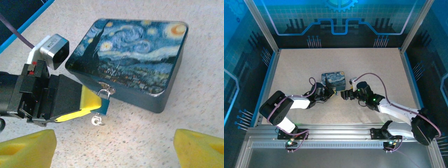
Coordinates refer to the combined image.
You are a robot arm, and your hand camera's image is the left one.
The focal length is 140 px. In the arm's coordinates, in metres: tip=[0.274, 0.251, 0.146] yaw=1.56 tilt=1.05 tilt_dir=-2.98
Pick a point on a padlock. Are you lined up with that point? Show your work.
Padlock: pixel (104, 105)
Going straight down, the gripper lands at: (140, 155)
Error right in the picture ≈ -0.043 m
Error up in the picture ≈ 0.069 m
Picture right, in the arm's axes = (cos(yaw), sin(yaw)) = (cos(1.56), sin(1.56)) = (0.011, 1.000)
Picture up, in the arm's axes = (-sin(yaw), cos(yaw)) = (-1.000, 0.011)
Move = error right · picture right + error up · picture up = -0.043 · (0.011, 1.000) + 0.069 · (-1.000, 0.011) = (-0.069, -0.042) m
New position = tip + move = (0.274, 0.251) + (-0.069, -0.042) = (0.205, 0.209) m
Distance to move = √((-0.069)² + (-0.042)²) = 0.081 m
Lined up (within 0.02 m)? 0.081 ≥ 0.02, so no
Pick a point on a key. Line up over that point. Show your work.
Key: pixel (97, 120)
Going straight down, the gripper lands at: (140, 155)
Error right in the picture ≈ -0.062 m
Error up in the picture ≈ 0.053 m
Picture right, in the arm's axes = (cos(yaw), sin(yaw)) = (cos(1.56), sin(1.56)) = (0.011, 1.000)
Picture up, in the arm's axes = (-sin(yaw), cos(yaw)) = (-1.000, 0.011)
Move = error right · picture right + error up · picture up = -0.062 · (0.011, 1.000) + 0.053 · (-1.000, 0.011) = (-0.054, -0.061) m
New position = tip + move = (0.274, 0.251) + (-0.054, -0.061) = (0.220, 0.190) m
Distance to move = √((-0.054)² + (-0.061)²) = 0.081 m
Already lined up (within 0.02 m)? 0.081 ≥ 0.02, so no
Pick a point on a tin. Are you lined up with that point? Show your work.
Tin: pixel (140, 60)
Going straight down, the gripper lands at: (140, 155)
Error right in the picture ≈ 0.023 m
Error up in the picture ≈ 0.113 m
Picture right, in the arm's axes = (cos(yaw), sin(yaw)) = (cos(1.56), sin(1.56)) = (0.011, 1.000)
Picture up, in the arm's axes = (-sin(yaw), cos(yaw)) = (-1.000, 0.011)
Move = error right · picture right + error up · picture up = 0.023 · (0.011, 1.000) + 0.113 · (-1.000, 0.011) = (-0.113, 0.024) m
New position = tip + move = (0.274, 0.251) + (-0.113, 0.024) = (0.161, 0.275) m
Distance to move = √((-0.113)² + 0.024²) = 0.116 m
Lined up (within 0.02 m)? 0.116 ≥ 0.02, so no
